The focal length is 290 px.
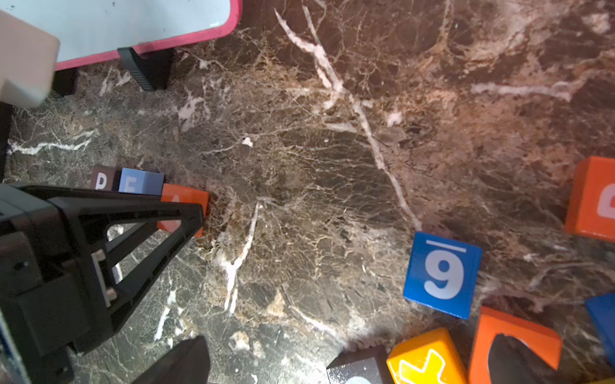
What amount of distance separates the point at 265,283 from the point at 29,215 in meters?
0.113

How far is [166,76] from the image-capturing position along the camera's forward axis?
249 millimetres

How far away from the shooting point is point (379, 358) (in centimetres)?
14.0

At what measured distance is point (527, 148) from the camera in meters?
0.124

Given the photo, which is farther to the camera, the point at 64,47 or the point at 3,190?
the point at 64,47

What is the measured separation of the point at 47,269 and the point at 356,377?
0.456 feet

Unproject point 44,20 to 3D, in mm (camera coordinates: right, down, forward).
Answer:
(-200, -123, 250)

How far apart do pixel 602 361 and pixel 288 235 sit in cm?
15.8

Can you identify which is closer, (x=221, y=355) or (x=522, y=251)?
(x=522, y=251)

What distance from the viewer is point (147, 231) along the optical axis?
8.68 inches

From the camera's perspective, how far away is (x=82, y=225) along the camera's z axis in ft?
0.469

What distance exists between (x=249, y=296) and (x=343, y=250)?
72mm

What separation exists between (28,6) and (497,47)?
0.326 m

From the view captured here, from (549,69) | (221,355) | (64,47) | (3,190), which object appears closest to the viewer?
(549,69)

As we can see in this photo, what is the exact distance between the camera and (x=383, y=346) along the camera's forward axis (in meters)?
0.149

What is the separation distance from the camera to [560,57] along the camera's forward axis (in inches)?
4.71

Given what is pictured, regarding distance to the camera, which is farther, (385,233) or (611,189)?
(385,233)

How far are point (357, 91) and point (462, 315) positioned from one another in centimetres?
12.1

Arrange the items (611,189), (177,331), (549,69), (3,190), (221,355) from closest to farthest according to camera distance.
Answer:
1. (611,189)
2. (549,69)
3. (3,190)
4. (221,355)
5. (177,331)

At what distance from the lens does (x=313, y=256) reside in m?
0.175

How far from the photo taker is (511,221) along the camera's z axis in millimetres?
125

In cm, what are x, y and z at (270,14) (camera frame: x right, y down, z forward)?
(-2.4, -11.5, 20.5)

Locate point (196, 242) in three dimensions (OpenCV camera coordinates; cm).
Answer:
(-7.8, 3.4, 22.2)
